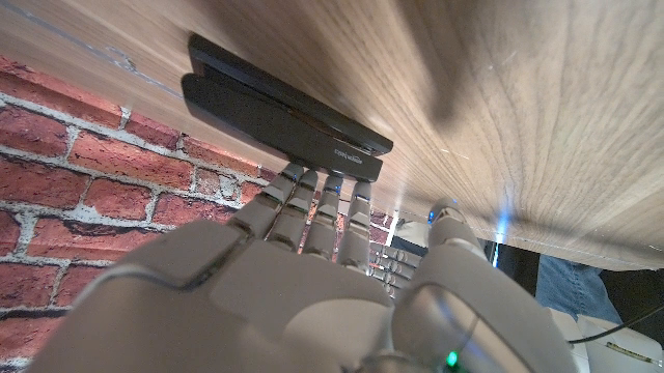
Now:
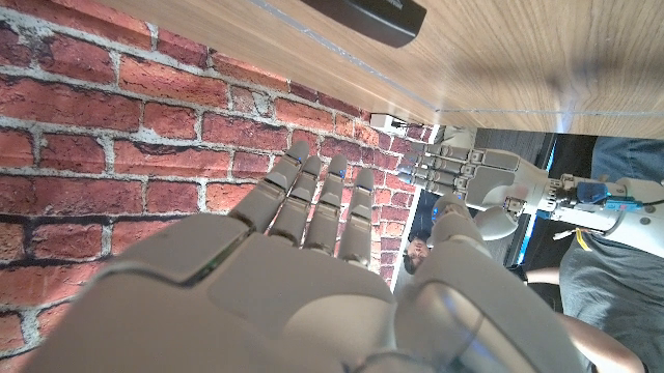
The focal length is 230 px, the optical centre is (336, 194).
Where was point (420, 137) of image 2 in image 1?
[383, 223]
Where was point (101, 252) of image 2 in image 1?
out of view
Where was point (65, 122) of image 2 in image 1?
out of view
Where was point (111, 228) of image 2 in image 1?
out of view
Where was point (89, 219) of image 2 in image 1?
out of view
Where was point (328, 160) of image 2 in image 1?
hidden
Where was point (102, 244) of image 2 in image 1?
out of view
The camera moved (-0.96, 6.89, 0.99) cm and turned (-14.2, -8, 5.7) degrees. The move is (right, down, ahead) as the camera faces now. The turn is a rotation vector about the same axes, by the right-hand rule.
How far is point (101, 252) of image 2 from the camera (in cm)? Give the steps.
In image 1: out of view, so can't triangulate
Estimated depth ~ 41.7 cm
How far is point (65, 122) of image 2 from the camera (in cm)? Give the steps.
In image 1: out of view, so can't triangulate
Estimated depth ~ 38.5 cm
